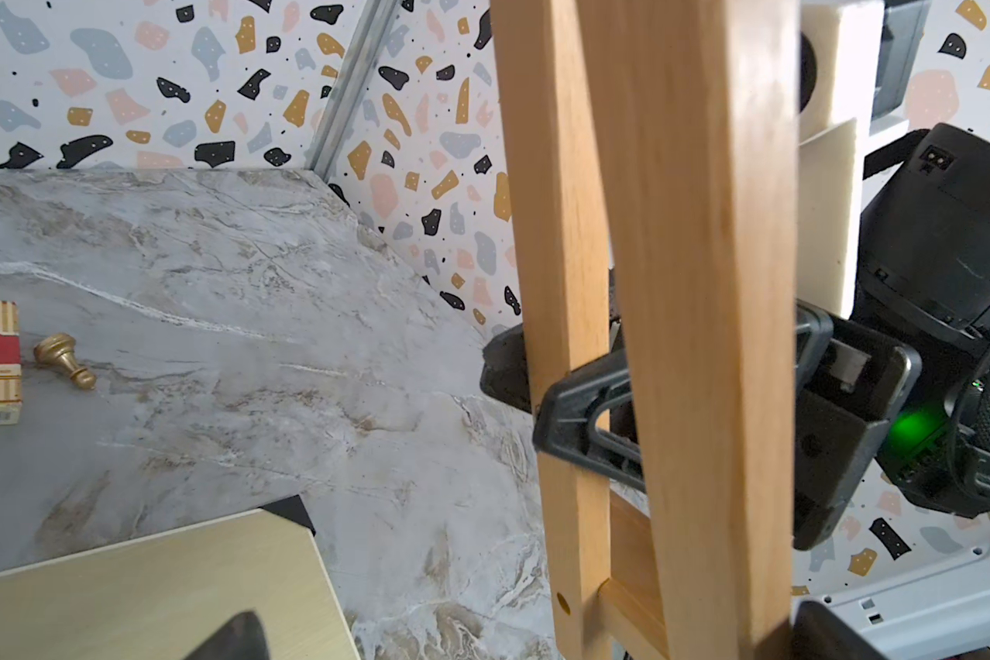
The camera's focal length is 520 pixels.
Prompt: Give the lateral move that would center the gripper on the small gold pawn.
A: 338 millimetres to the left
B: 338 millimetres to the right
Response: A

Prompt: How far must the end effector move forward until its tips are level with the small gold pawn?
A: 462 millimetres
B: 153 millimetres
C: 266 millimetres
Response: C

